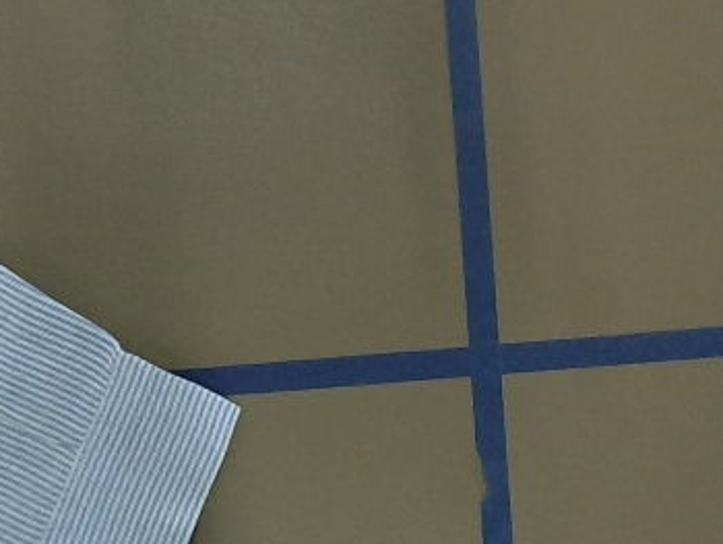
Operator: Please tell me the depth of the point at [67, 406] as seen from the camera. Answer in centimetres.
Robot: 30.4 cm.
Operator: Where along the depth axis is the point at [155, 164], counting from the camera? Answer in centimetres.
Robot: 31.2 cm.
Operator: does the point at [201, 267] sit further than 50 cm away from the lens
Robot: No.
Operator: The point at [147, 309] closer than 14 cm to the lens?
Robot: No.
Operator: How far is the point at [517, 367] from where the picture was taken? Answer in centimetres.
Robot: 31.6 cm.
